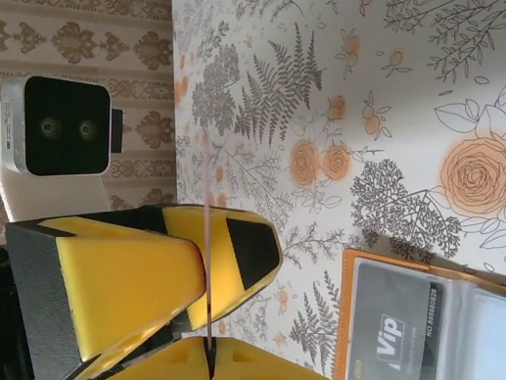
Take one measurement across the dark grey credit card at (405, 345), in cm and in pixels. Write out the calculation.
Actual size ≈ 5.5 cm
Opposite edges: (351, 341), (438, 349)
Apparent size = sqrt((438 - 351)^2 + (349 - 341)^2) = 87 px
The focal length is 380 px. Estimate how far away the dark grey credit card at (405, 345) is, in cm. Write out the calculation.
Depth = focal length * actual size / apparent size = 380 * 5.5 / 87 = 24.0 cm
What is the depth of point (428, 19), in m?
0.214
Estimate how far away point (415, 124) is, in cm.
22.5
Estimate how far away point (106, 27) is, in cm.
66.1
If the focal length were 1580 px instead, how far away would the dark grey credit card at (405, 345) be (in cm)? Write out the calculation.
Depth = focal length * actual size / apparent size = 1580 * 5.5 / 87 = 99.9 cm
